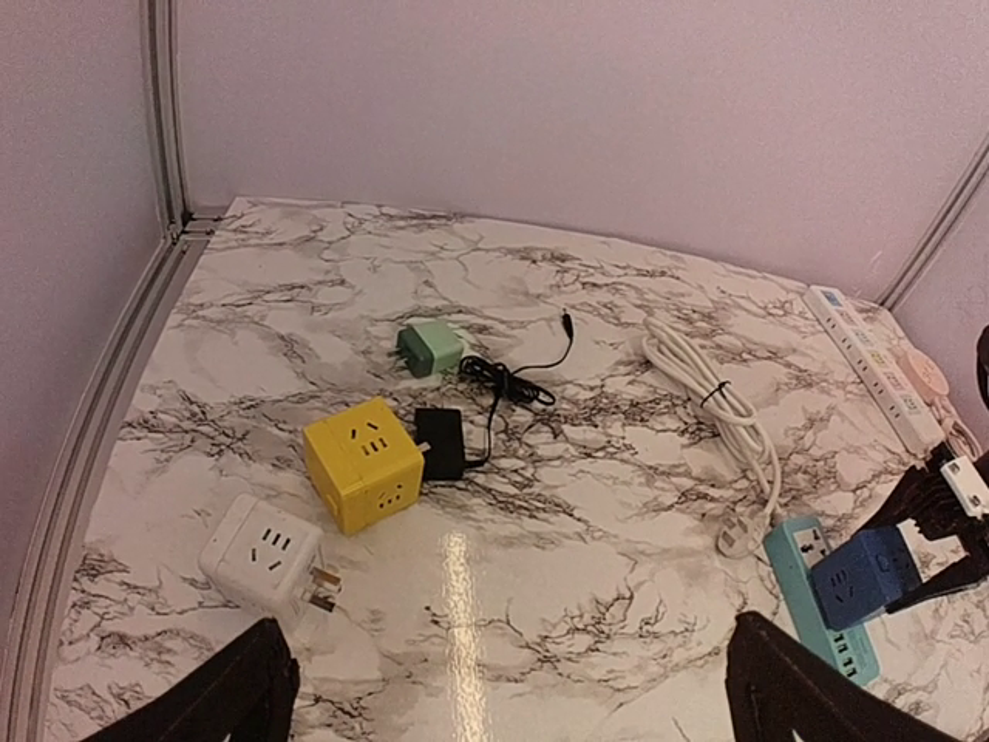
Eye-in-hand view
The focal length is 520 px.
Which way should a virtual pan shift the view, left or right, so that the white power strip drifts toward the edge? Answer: left
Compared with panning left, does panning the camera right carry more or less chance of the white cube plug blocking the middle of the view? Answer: less
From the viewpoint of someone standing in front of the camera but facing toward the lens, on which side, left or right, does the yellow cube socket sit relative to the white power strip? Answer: right
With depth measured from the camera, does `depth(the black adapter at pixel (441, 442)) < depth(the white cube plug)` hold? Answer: no
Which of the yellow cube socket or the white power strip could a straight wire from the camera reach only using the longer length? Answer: the white power strip
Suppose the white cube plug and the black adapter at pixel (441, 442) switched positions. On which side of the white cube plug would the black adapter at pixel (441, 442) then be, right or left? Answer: left
